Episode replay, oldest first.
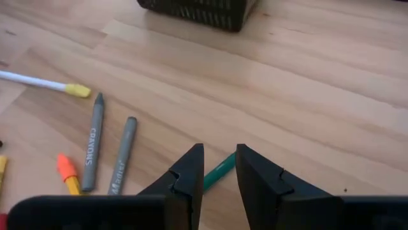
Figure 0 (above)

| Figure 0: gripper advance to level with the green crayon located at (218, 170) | 1 inch. |
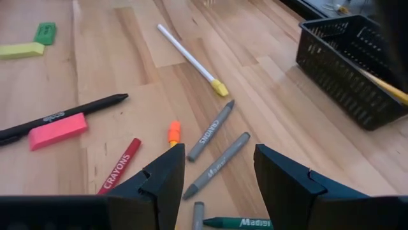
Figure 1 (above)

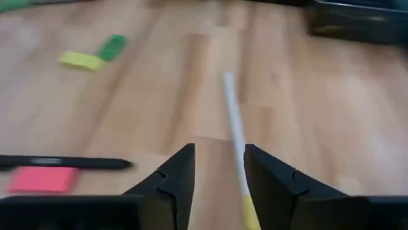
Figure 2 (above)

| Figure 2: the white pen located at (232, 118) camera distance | 8 inches. |
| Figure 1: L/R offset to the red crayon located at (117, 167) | Left: 3 inches. |
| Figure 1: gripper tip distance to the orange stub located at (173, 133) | 4 inches. |
